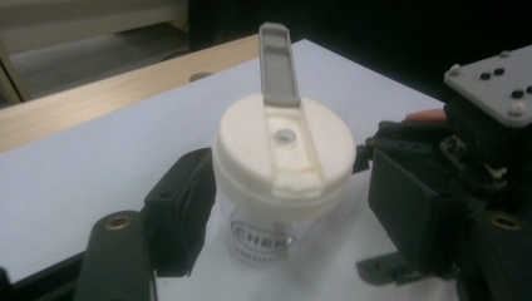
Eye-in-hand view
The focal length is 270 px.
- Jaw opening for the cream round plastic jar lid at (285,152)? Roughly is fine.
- Close to 7 cm.
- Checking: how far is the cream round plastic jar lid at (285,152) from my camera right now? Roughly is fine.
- Roughly 14 cm from the viewpoint.
